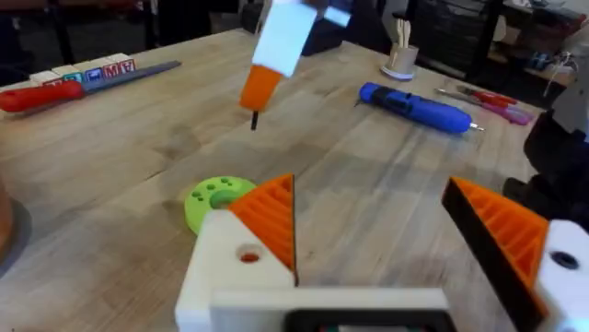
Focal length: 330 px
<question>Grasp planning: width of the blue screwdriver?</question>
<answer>Roughly 1.7 in</answer>
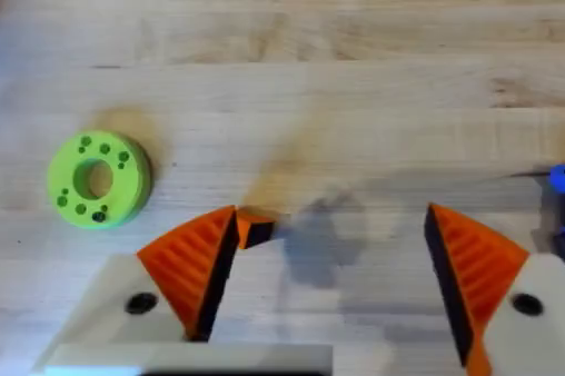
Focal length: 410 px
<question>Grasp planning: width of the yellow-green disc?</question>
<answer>Roughly 3.7 in</answer>
